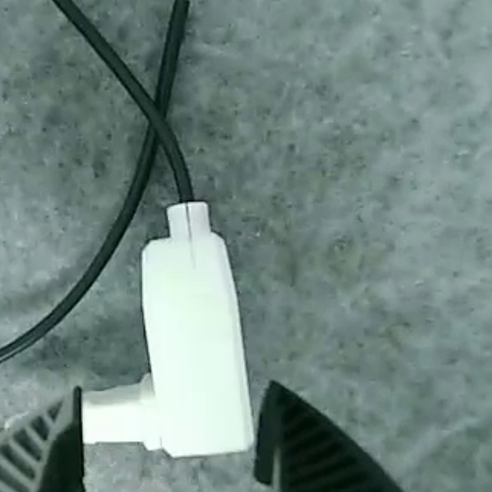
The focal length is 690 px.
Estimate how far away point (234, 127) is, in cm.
17.1
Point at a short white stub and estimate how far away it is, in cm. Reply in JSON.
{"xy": [113, 416], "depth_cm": 15.9}
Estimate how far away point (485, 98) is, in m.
0.162
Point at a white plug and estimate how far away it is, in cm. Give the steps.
Location: (196, 324)
Edges: (146, 246), (172, 455)
Size in pixels = √((172 - 146)² + (455 - 246)²) = 211 px
True size ≈ 4.8 cm
Depth = focal length × true size / size in pixels = 690 × 4.8 / 211 = 15.7 cm
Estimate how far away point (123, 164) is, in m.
0.177
